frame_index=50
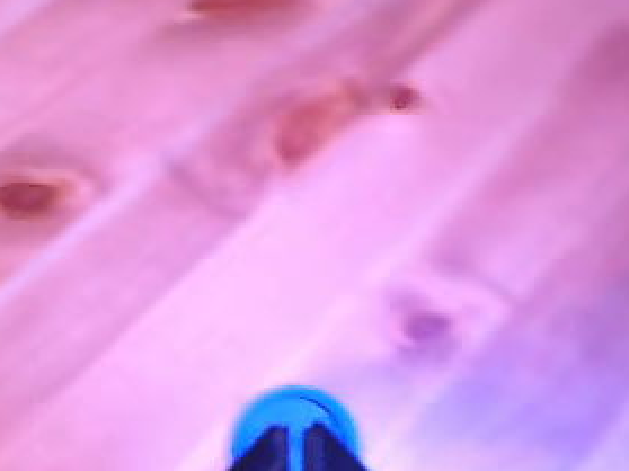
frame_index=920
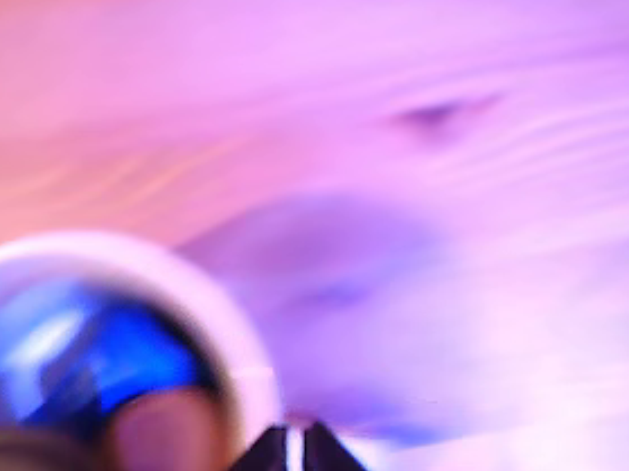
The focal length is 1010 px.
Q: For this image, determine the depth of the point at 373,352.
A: About 11.5 in from the camera.
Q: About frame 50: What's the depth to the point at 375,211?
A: The point at 375,211 sits about 14.6 in away.
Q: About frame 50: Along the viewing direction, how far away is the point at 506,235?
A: The depth is 14.4 in.
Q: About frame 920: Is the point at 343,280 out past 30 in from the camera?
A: No
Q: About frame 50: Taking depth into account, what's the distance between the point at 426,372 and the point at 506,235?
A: About 2.5 in, straight-line.
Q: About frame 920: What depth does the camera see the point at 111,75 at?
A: Its depth is about 11.7 in.
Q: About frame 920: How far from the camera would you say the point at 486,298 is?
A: Close to 11.7 in.
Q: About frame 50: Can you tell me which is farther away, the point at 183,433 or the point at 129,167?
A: The point at 129,167 is farther.
